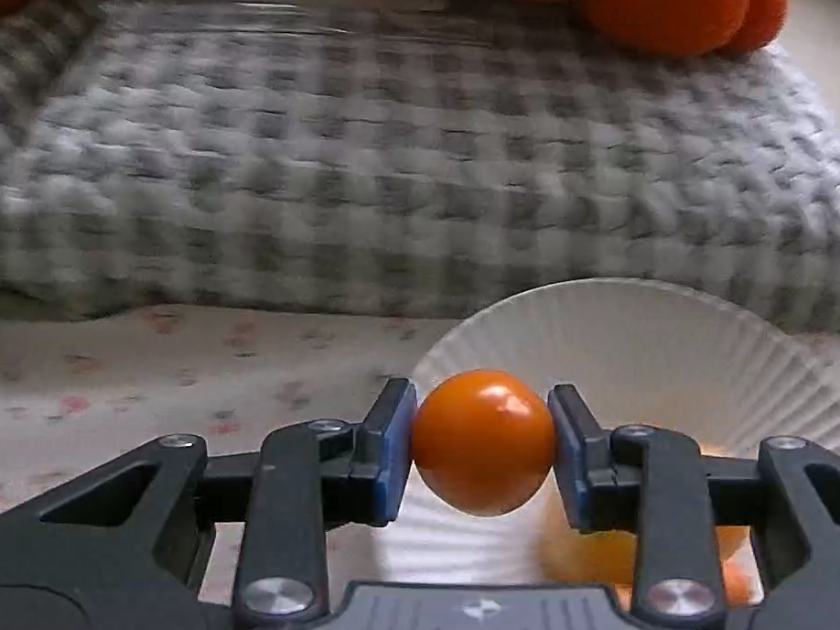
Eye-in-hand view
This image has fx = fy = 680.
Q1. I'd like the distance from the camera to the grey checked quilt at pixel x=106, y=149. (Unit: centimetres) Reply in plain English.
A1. The camera is 29.7 cm from the grey checked quilt at pixel x=106, y=149.

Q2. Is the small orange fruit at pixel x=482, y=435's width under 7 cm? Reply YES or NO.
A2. YES

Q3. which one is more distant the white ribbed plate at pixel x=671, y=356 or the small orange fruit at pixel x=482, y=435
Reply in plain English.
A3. That would be the white ribbed plate.

